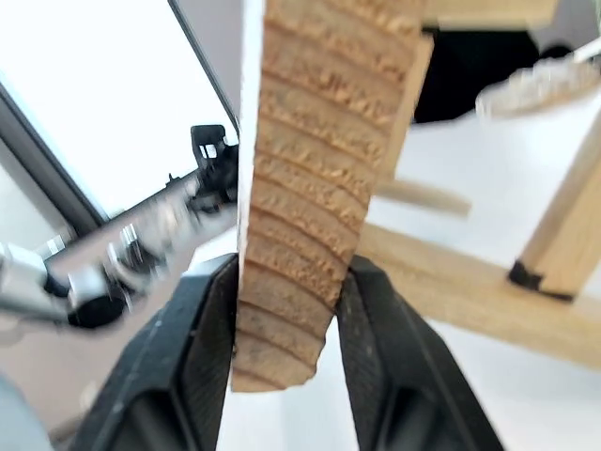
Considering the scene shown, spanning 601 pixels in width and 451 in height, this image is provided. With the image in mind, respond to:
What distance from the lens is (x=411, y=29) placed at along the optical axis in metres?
0.06

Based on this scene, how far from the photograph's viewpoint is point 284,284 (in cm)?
8.1

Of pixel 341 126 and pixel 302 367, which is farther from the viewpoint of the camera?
pixel 302 367

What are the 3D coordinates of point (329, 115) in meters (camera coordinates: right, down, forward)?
(0.009, -0.031, 0.070)

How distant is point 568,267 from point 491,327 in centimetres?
4.6

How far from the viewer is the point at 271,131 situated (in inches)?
2.77

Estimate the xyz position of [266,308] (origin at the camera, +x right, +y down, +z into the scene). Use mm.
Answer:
(-8, 20, 84)

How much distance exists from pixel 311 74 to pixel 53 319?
46.8 cm

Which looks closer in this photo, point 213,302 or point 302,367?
point 213,302

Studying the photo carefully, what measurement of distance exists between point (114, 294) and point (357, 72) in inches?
17.69

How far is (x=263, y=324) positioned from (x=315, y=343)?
0.058ft

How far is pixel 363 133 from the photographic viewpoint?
0.07m

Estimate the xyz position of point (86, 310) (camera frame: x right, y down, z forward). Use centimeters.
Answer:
(-28.3, 9.4, 39.1)

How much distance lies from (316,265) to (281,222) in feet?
0.05

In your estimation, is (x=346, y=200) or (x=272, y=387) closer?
(x=346, y=200)

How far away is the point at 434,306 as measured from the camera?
0.407ft

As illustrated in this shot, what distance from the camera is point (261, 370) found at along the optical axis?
0.09m

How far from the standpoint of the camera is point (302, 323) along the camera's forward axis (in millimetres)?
87

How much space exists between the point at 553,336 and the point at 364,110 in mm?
135

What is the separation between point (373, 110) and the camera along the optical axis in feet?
0.23

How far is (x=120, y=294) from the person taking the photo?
0.41 m
